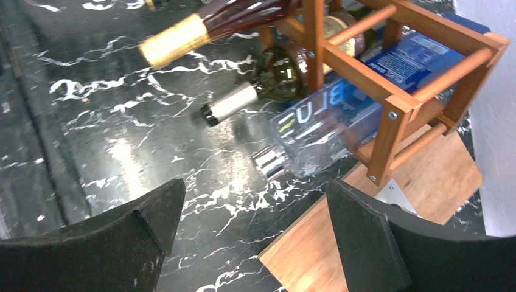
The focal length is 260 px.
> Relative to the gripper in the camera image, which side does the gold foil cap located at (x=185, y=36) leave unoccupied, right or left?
Right
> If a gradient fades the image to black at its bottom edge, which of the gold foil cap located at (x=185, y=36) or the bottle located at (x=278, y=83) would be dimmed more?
The bottle
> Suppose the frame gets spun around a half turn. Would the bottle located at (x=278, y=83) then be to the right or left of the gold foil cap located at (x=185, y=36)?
Left
